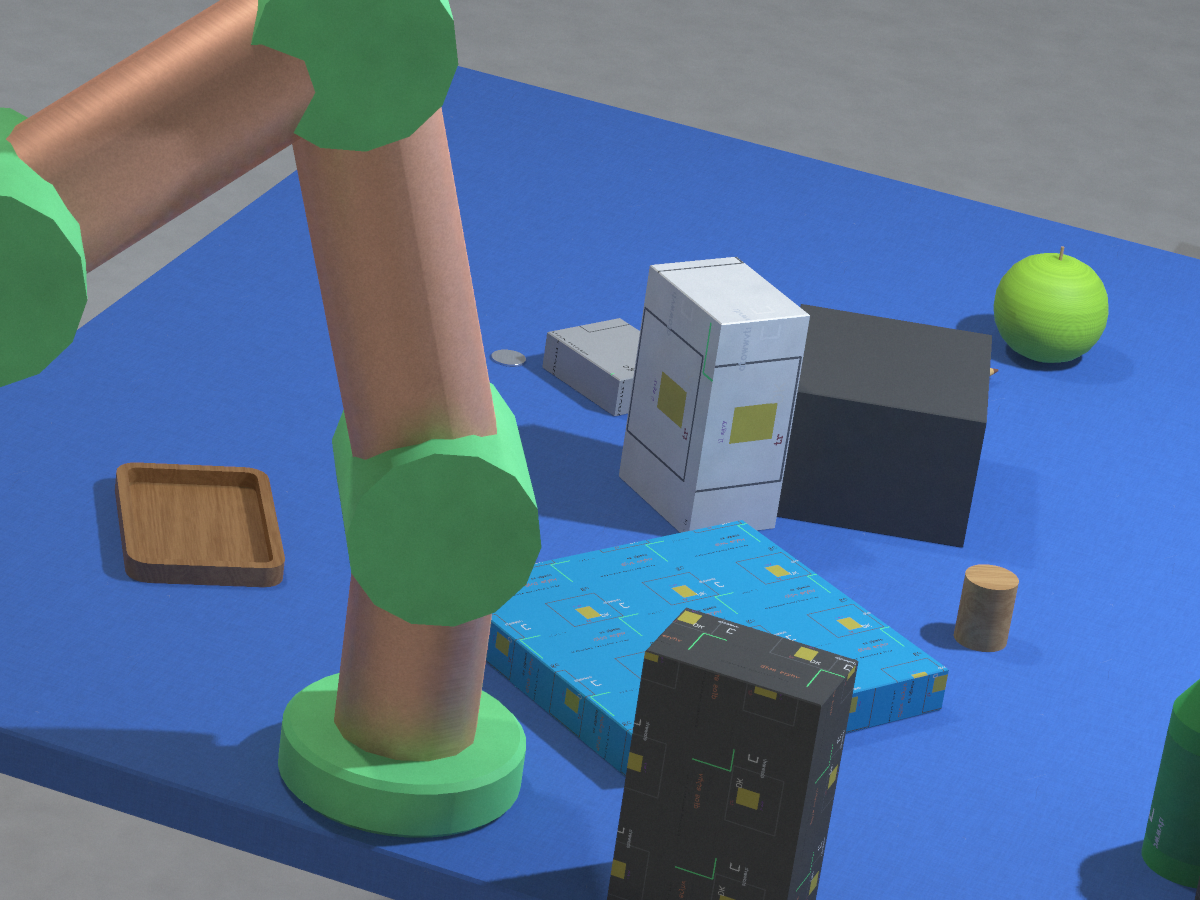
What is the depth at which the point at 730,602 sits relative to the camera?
259.7 cm

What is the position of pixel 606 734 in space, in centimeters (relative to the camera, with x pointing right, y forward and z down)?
(0.4, 245.2, 16.8)

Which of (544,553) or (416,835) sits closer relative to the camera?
(416,835)

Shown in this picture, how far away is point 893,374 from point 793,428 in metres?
0.084

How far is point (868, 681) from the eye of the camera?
2.527m

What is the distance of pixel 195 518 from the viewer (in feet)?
8.734

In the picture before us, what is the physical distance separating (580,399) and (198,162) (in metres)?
0.813

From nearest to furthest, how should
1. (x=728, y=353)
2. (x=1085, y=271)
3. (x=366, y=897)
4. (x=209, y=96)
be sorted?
(x=209, y=96)
(x=728, y=353)
(x=1085, y=271)
(x=366, y=897)

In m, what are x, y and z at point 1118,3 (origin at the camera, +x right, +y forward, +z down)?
(0.757, 6.076, -0.652)

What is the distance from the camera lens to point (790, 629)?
2575mm

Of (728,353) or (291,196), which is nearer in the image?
(728,353)

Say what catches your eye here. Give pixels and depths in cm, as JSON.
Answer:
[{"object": "coin", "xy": [508, 358], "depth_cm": 294.9}]

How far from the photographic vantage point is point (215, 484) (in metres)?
2.707

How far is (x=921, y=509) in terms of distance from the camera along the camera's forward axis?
9.075ft

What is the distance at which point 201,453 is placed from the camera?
2754 millimetres

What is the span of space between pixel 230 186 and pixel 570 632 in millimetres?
2559

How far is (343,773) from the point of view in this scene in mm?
2340

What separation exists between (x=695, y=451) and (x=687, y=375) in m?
0.050
